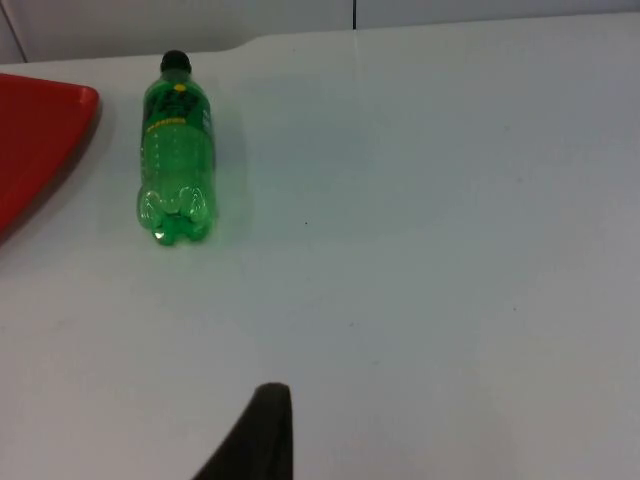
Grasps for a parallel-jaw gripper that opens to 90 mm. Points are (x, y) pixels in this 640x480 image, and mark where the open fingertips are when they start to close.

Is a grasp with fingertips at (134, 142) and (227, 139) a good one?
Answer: Yes

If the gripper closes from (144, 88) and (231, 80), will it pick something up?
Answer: No

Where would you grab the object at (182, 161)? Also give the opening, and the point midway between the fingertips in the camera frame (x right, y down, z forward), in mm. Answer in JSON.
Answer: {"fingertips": [[135, 136], [223, 127]], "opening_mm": 81, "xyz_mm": [-129, -117, 568]}

